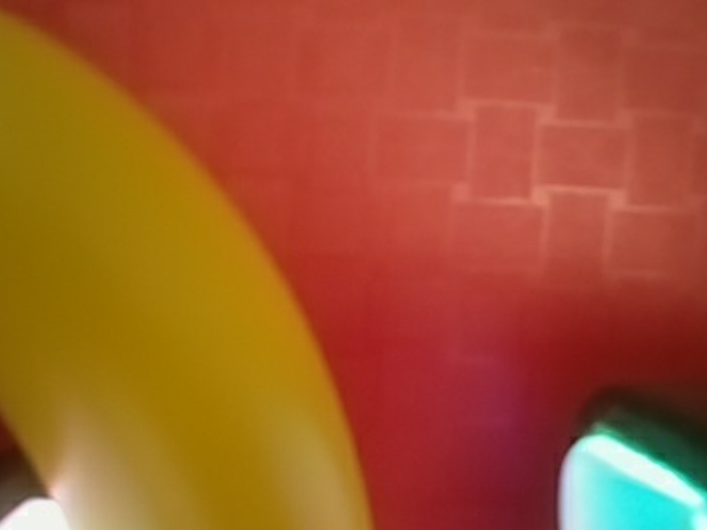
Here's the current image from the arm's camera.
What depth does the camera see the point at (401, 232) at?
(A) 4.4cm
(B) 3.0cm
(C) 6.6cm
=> (C)
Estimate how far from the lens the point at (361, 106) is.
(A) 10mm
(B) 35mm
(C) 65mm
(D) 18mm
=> (C)
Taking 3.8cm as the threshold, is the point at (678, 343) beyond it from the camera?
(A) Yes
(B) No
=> (A)
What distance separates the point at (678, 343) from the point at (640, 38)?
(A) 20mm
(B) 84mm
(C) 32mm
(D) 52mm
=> (C)
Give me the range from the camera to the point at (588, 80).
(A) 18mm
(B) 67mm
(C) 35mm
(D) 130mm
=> (B)
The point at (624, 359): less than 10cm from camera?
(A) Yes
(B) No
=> (A)
